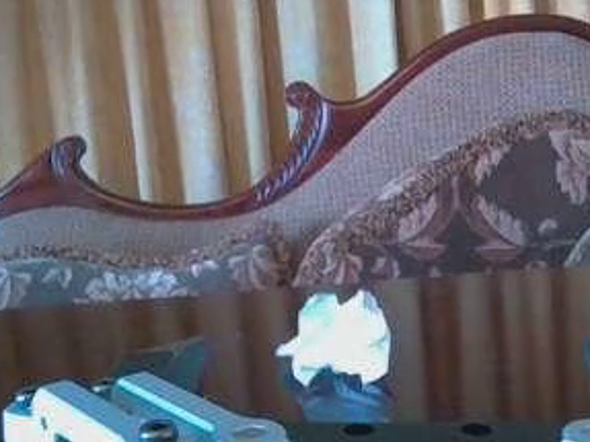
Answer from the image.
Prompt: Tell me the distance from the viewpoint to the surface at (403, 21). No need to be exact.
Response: 7 feet

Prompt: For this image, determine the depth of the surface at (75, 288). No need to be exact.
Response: 6 feet

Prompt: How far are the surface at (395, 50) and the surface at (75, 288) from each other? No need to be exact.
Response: 4 feet

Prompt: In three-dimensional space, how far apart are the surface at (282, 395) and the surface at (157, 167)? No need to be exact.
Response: 7 feet

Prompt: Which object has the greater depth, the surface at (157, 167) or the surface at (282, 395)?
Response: The surface at (157, 167)

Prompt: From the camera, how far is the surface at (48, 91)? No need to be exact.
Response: 8 feet

